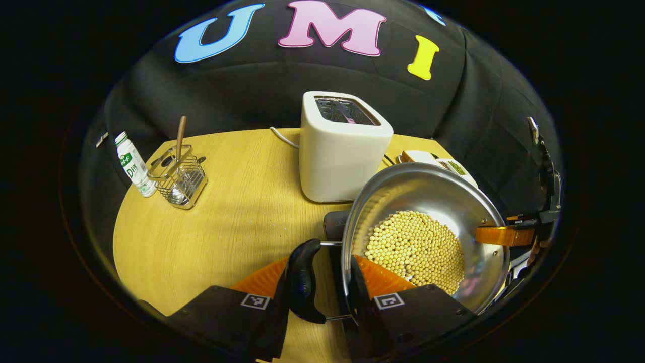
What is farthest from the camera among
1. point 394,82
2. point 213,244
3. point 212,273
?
point 394,82

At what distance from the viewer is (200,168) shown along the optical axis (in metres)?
0.268

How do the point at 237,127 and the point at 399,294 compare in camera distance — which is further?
the point at 237,127

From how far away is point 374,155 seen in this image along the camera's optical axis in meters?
0.217

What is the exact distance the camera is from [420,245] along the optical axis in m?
0.186

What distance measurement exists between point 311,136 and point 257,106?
443mm

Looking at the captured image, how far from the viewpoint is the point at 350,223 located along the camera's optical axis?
12.8cm

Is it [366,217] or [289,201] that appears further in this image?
[289,201]

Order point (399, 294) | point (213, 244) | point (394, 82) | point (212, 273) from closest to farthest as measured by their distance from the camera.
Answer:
point (399, 294) < point (212, 273) < point (213, 244) < point (394, 82)

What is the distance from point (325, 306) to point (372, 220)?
0.502 ft

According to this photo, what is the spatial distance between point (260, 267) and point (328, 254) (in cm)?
10.5

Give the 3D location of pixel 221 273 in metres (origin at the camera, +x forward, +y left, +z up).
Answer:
(0.176, 0.160, -0.154)

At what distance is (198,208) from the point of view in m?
0.246

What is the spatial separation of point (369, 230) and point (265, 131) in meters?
0.444

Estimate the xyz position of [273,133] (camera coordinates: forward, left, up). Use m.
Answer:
(0.457, 0.160, 0.178)

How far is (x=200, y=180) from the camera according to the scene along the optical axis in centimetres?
27.1

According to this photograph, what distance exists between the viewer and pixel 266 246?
22.6 centimetres

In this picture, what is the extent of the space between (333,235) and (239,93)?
1.879ft

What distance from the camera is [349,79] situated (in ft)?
1.529

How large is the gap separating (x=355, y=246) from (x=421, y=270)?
0.104 metres

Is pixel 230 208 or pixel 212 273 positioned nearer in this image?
pixel 212 273

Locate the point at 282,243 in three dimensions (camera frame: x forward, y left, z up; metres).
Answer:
(0.234, 0.067, -0.103)

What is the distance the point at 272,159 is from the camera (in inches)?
14.64
